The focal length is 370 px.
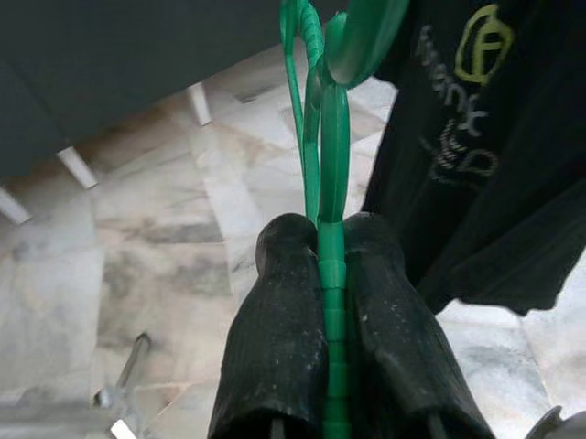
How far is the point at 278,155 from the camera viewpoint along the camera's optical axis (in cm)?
111.9

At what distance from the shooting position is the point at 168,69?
2.934 feet

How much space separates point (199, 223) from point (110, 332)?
1.105 ft

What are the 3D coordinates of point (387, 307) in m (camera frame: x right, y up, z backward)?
(0.016, -0.015, -0.063)

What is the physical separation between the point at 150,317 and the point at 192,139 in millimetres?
599

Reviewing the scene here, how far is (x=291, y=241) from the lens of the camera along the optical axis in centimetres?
8.4

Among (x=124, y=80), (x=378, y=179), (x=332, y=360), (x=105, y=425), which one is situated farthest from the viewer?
(x=124, y=80)

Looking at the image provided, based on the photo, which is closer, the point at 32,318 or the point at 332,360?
the point at 332,360

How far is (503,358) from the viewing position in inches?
29.06

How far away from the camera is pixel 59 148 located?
0.86 m

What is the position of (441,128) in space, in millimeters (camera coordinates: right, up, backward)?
(172, 108, -423)

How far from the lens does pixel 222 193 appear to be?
1048 mm

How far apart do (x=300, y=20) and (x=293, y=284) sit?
0.12 meters

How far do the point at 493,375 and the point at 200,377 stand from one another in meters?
0.59

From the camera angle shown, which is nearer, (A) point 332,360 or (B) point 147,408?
(A) point 332,360

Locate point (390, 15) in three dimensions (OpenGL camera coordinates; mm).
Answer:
(17, 37, -65)

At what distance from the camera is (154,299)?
87.1 centimetres

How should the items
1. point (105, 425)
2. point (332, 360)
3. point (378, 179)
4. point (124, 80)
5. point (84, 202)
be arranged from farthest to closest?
point (84, 202), point (124, 80), point (378, 179), point (105, 425), point (332, 360)

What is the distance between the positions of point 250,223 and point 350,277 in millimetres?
911

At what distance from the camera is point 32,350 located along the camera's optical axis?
82.1 cm

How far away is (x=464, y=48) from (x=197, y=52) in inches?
28.91

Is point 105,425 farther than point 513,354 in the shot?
No

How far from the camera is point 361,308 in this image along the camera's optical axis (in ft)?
0.21
